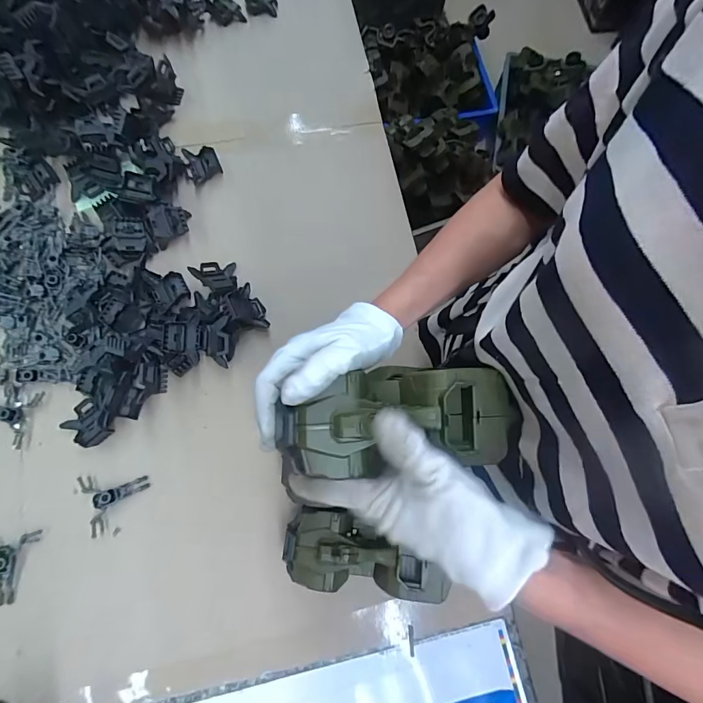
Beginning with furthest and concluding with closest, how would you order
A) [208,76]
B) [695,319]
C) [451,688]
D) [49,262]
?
1. [208,76]
2. [49,262]
3. [451,688]
4. [695,319]

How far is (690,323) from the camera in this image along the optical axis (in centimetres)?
16.7

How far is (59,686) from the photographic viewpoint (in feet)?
1.452

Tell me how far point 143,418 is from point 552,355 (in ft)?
1.867

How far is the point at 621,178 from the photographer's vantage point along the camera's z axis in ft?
0.645

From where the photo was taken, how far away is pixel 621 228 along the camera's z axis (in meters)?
0.187

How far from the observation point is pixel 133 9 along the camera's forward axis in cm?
63.2

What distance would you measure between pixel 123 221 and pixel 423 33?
48.92 inches

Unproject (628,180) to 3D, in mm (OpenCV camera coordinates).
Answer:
(134, -83, 192)

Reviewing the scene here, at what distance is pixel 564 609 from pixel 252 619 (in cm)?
39.1

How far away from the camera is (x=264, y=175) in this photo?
63.8 centimetres

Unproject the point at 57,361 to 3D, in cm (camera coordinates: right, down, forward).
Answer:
(-38.6, 1.3, 52.1)

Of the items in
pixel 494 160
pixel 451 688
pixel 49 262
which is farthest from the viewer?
pixel 494 160

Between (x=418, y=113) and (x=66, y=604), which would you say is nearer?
(x=66, y=604)

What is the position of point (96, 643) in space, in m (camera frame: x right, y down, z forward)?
(-0.296, 0.338, 0.460)

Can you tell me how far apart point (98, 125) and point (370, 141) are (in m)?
0.414

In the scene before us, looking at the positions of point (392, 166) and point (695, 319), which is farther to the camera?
point (392, 166)

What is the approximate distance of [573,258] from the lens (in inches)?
8.29

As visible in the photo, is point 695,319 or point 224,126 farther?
point 224,126

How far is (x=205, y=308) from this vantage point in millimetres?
549

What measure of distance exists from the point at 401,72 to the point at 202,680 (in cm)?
155.9

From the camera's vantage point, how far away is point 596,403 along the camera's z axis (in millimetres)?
214

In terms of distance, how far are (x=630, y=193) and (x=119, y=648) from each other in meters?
0.639
